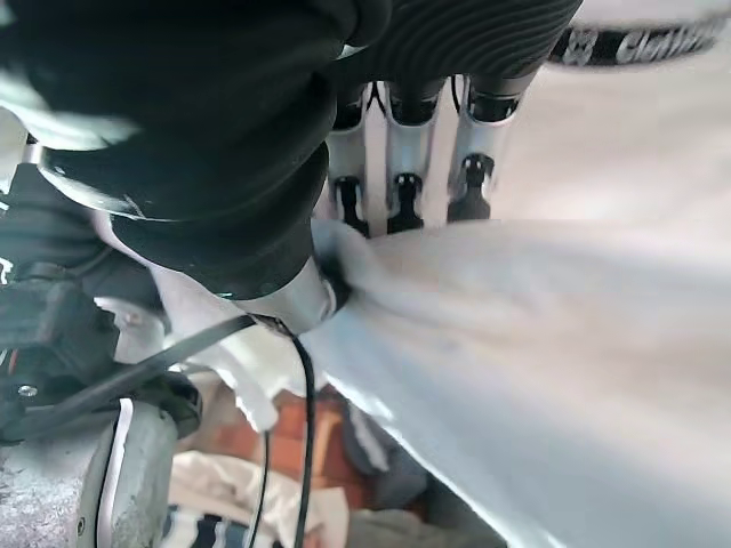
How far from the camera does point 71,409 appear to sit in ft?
0.444

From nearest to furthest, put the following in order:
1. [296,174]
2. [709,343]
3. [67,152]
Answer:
[67,152]
[296,174]
[709,343]

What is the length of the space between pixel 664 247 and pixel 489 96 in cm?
7.0

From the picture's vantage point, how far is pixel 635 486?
9.6cm

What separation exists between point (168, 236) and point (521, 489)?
11.6cm

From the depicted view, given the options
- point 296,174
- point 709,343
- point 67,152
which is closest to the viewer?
point 67,152

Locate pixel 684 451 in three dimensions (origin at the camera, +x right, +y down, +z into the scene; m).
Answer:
(0.091, 0.044, 0.097)

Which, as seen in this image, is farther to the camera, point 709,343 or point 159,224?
point 709,343

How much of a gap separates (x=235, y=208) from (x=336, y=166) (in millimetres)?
77

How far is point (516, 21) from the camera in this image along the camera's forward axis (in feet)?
0.238

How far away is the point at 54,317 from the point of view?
136 mm

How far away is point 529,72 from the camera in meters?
0.089

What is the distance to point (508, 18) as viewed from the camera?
7.7 centimetres

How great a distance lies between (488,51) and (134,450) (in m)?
0.176

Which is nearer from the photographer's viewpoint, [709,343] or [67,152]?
[67,152]

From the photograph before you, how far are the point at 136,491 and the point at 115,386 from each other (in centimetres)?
4.2

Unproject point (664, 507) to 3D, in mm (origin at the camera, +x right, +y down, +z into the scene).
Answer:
(80, 56, 91)

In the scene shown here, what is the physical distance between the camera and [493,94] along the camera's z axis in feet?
0.342

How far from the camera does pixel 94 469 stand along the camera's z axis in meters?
0.130

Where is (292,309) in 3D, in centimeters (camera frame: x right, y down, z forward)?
(-1.9, 0.6, 11.6)

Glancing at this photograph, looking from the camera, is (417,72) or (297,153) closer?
(297,153)

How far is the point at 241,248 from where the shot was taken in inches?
2.82
